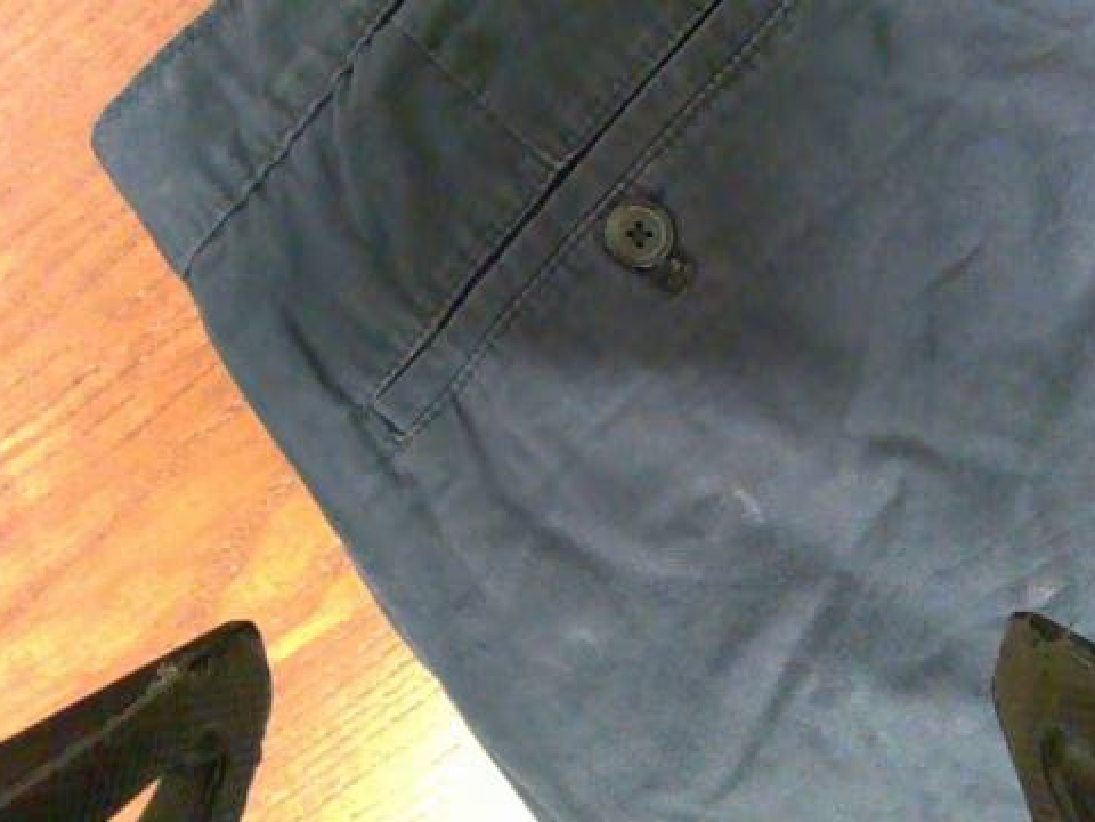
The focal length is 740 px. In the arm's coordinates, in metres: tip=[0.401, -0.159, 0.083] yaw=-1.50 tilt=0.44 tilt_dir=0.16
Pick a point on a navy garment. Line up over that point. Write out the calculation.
Navy garment: pixel (710, 492)
Spot straight below the gripper: (640, 566)
Offset right in the picture ≈ 0.015 m
Offset up in the picture ≈ 0.017 m
Picture right, in the arm's axes = (cos(yaw), sin(yaw)) = (cos(-1.50), sin(-1.50)) = (0.071, -0.997)
Picture up, in the arm's axes = (-sin(yaw), cos(yaw)) = (0.997, 0.071)
Move = offset right × picture right + offset up × picture up = 0.015 × (0.071, -0.997) + 0.017 × (0.997, 0.071) = (0.018, -0.014) m
Target = tip + move = (0.401, -0.159) + (0.018, -0.014) = (0.419, -0.173) m
Length of the move = √(0.018² + (-0.014)²) = 0.023 m
Lined up before moving (within 0.02 m)? 0.023 ≥ 0.02, so no
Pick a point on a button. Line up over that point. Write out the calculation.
Button: pixel (639, 224)
Spot straight below the gripper: (640, 566)
Offset right in the picture ≈ -0.001 m
Offset up in the picture ≈ 0.076 m
Picture right, in the arm's axes = (cos(yaw), sin(yaw)) = (cos(-1.50), sin(-1.50)) = (0.071, -0.997)
Picture up, in the arm's axes = (-sin(yaw), cos(yaw)) = (0.997, 0.071)
Move = offset right × picture right + offset up × picture up = -0.001 × (0.071, -0.997) + 0.076 × (0.997, 0.071) = (0.076, 0.006) m
Target = tip + move = (0.401, -0.159) + (0.076, 0.006) = (0.477, -0.153) m
Length of the move = √(0.076² + 0.006²) = 0.076 m
Lined up before moving (within 0.02 m)? 0.076 ≥ 0.02, so no
